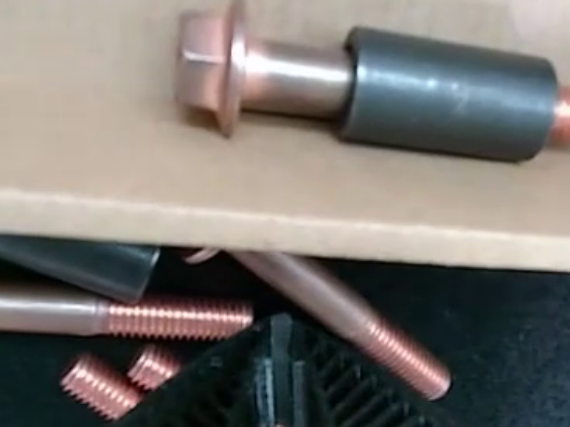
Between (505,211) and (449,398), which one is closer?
(505,211)

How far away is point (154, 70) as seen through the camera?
12.7cm

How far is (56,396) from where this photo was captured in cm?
15.5

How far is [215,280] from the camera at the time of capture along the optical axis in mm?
144

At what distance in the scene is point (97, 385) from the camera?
14.6 centimetres

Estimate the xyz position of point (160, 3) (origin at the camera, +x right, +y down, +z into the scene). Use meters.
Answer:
(-0.021, -0.035, 0.123)

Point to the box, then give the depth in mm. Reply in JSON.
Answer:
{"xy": [330, 199], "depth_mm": 100}

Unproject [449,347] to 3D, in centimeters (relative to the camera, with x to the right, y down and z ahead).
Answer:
(3.6, 2.9, 15.1)

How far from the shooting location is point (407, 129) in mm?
114

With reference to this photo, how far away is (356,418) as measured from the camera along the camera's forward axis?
0.322ft

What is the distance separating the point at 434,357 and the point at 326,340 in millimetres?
40

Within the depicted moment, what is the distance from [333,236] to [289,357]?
3.4cm

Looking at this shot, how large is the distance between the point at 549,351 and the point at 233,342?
2.89 inches

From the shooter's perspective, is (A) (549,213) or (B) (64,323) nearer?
(A) (549,213)

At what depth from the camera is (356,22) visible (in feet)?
0.407

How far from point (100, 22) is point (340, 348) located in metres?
0.068

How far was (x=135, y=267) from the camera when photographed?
0.439ft
